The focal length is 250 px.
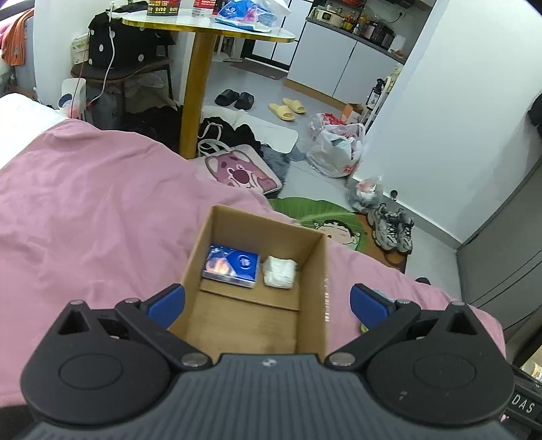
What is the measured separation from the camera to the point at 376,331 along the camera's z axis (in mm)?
73

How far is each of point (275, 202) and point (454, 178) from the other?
0.99m

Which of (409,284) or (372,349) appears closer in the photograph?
(372,349)

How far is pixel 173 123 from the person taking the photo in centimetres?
103.6

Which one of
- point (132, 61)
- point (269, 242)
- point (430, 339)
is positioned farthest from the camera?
point (132, 61)

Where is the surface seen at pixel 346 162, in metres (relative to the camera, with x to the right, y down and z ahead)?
(0.411, -0.340, 1.250)

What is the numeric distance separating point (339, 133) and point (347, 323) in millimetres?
1146

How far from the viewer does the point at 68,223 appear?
0.31 m

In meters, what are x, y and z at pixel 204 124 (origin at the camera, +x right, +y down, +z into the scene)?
(-0.306, -0.496, 1.120)

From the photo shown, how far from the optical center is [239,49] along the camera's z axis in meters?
2.37

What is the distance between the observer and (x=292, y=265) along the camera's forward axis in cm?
34.8

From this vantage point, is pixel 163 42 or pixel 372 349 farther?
pixel 163 42

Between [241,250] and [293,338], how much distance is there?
142 millimetres

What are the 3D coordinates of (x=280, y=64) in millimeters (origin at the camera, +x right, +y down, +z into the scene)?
(148, -1853, 2434)

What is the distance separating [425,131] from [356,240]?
26.10 inches

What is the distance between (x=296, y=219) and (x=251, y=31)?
77.9 centimetres

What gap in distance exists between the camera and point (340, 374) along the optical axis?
0.05m

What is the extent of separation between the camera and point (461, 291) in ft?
3.69

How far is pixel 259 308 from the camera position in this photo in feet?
1.07

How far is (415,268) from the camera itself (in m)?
1.13

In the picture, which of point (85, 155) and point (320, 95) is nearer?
point (85, 155)

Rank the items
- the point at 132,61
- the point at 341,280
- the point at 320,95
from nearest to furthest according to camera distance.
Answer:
the point at 341,280, the point at 132,61, the point at 320,95

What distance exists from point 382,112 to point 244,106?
0.93 meters
